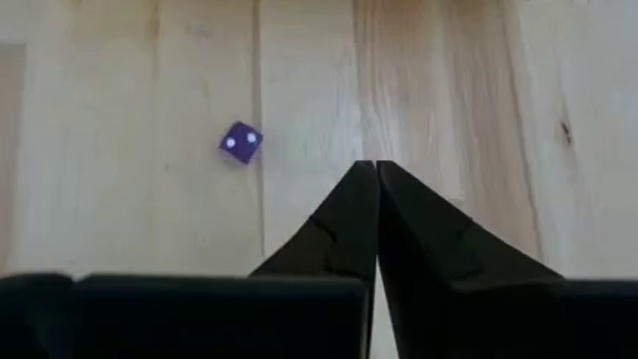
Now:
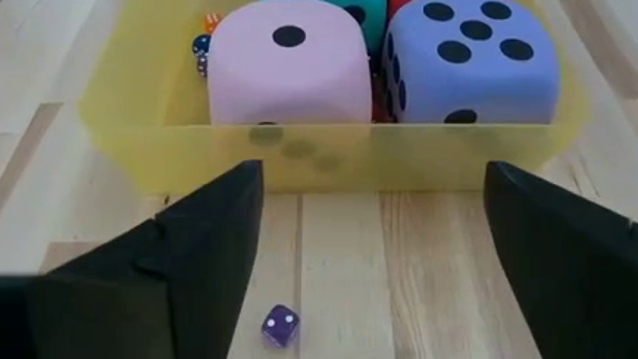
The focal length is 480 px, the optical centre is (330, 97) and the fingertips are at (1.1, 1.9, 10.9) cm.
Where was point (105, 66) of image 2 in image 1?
out of view
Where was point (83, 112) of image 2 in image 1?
out of view
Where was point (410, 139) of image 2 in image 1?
out of view
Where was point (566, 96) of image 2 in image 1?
out of view
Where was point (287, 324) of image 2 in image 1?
[250, 144]
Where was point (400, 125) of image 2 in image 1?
out of view
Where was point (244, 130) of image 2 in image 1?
out of view
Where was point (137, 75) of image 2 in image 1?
out of view
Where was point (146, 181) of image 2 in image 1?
out of view
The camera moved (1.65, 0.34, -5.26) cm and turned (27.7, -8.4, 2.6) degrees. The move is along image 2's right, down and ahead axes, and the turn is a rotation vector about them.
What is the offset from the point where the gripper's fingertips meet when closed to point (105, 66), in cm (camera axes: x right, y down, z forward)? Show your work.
In image 1: out of view, so can't triangulate
Depth by eye ≈ 25.3 cm
Right of the camera = (x - centre x) × depth / focal length = (105 - 330) × 25.3 / 480 = -11.9 cm
Down from the camera = (y - centre y) × depth / focal length = (66 - 97) × 25.3 / 480 = -1.6 cm
From the fingertips = (right, down, depth) - fingertips = (-11.9, -1.6, 25.3) - (1.1, 1.9, 10.9) = (-13.0, -3.5, 14.4) cm
Between the fingers? no
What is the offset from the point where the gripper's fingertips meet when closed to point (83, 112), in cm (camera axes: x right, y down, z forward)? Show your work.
In image 1: out of view, so can't triangulate
Depth by eye ≈ 23.1 cm
Right of the camera = (x - centre x) × depth / focal length = (83 - 330) × 23.1 / 480 = -11.9 cm
Down from the camera = (y - centre y) × depth / focal length = (112 - 97) × 23.1 / 480 = 0.7 cm
From the fingertips = (right, down, depth) - fingertips = (-11.9, 0.7, 23.1) - (1.1, 1.9, 10.9) = (-13.0, -1.2, 12.2) cm
Between the fingers? no
